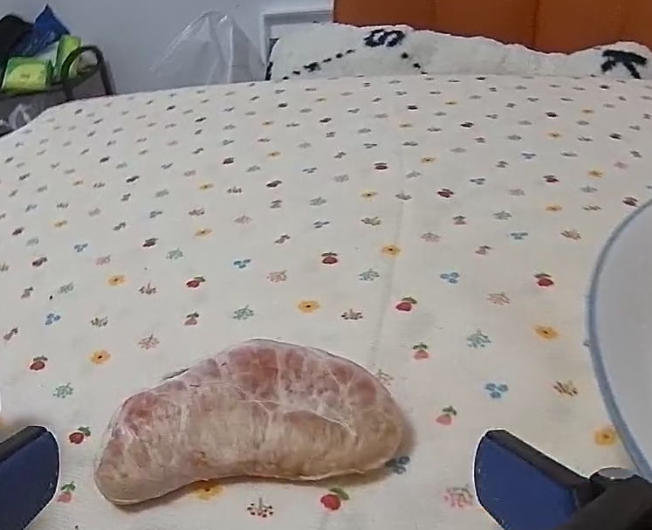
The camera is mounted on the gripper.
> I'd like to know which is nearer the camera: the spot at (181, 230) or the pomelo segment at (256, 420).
The pomelo segment at (256, 420).
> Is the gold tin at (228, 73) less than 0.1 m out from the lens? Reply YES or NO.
I can't answer that: there isn't a gold tin in the photo.
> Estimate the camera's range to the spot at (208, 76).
Depth: 1.521 m.
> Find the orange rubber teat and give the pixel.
I'd need a view that shows the orange rubber teat, and this one doesn't.
